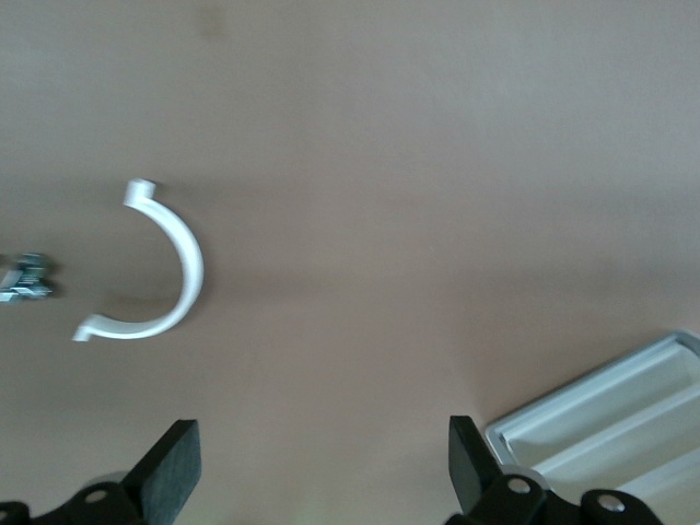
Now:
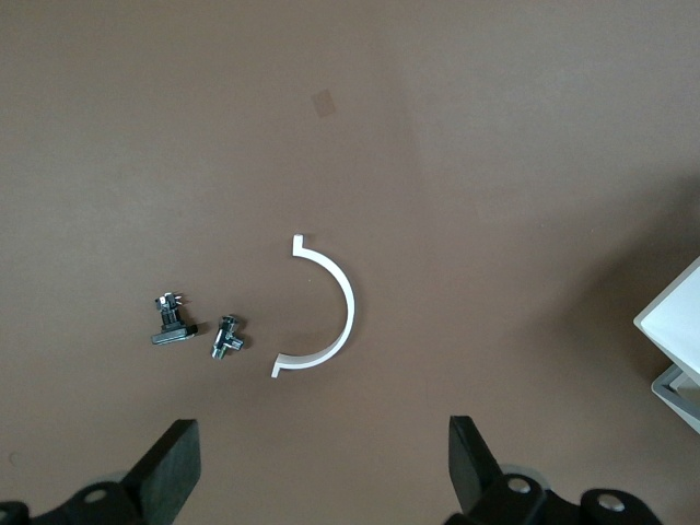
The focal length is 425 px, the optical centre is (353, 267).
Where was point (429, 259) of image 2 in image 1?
[298, 251]
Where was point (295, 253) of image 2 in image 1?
[131, 203]
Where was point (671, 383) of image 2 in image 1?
[505, 432]
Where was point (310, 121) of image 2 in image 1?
[188, 38]
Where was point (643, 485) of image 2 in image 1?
[450, 511]
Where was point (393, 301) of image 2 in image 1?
[245, 287]
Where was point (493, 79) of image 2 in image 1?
[427, 64]
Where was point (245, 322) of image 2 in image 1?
[58, 267]
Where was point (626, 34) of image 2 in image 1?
[581, 65]
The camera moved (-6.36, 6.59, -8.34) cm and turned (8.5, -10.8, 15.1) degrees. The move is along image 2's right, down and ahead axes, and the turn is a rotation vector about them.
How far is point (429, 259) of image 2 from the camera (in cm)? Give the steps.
Match in image 1: (298, 251)
Lens distortion: small
With the camera's turn undone = (298, 251) rotated by (-8.5, 10.8, -15.1) degrees = (384, 318)
Disparity in y = 318 - 259 = 59 px
Pixels from centre = 318 - 267 = 51 px
Depth = (focal length × move down - pixels from centre × move ahead) / disparity = (425 × 6.59 - 51 × (-8.34)) / 59 = (2800.75 - (-425.34)) / 59 = 3226.09 / 59 = 54.7 cm
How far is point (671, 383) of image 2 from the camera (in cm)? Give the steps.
Match in image 1: (505, 432)
Lens distortion: small
With the camera's turn undone = (505, 432) rotated by (-8.5, 10.8, -15.1) degrees = (673, 465)
Disparity in y = 465 - 383 = 82 px
Pixels from centre = 465 - 267 = 198 px
Depth = (focal length × move down - pixels from centre × move ahead) / disparity = (425 × 6.59 - 198 × (-8.34)) / 82 = (2800.75 - (-1651.32)) / 82 = 4452.07 / 82 = 54.3 cm
